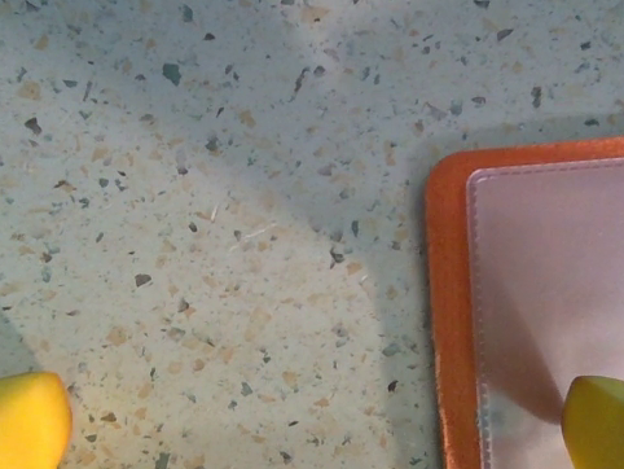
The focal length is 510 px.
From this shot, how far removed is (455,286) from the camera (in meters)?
0.10

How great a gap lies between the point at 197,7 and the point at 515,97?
0.07 m

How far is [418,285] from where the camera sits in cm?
10.0

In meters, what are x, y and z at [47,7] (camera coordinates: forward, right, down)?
(0.093, -0.051, -0.043)

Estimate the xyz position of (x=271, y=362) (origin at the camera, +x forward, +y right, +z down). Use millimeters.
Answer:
(98, -8, 25)

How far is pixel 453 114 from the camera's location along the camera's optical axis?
0.329 ft

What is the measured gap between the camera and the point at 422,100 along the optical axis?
0.10 meters

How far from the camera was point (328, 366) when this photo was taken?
0.325 feet

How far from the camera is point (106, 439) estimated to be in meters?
0.10

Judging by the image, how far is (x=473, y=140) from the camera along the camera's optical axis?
0.10 metres

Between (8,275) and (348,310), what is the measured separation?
0.213 feet

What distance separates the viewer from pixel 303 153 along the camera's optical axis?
9.8 centimetres

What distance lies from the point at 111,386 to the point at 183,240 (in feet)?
0.10

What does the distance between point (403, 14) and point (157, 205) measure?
6.1 centimetres

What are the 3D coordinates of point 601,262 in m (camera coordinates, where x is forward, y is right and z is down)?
(0.104, 0.059, 0.006)

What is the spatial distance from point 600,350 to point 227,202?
0.08m

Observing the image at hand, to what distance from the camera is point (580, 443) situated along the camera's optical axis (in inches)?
3.54
